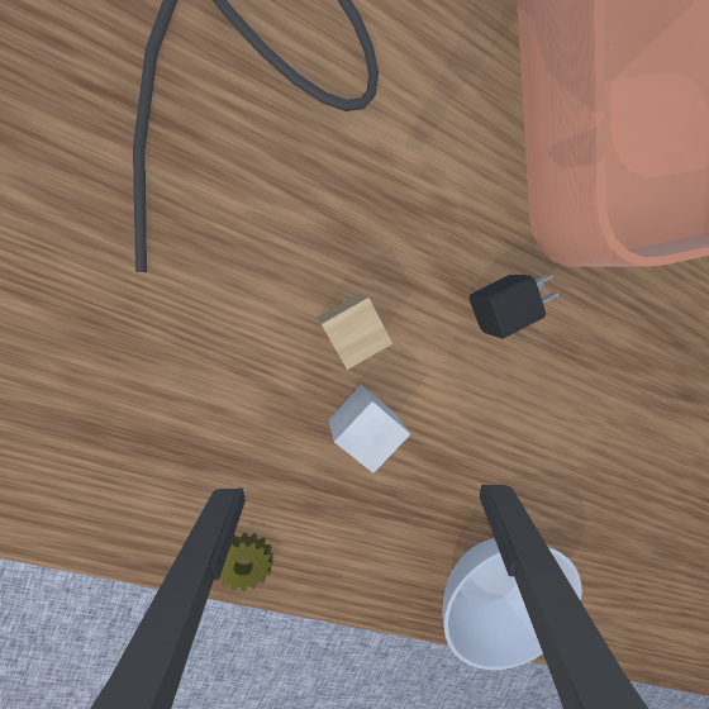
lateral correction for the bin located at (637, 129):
right
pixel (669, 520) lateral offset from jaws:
right: 11.0 inches
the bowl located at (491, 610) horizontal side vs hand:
right
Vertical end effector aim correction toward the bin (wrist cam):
up
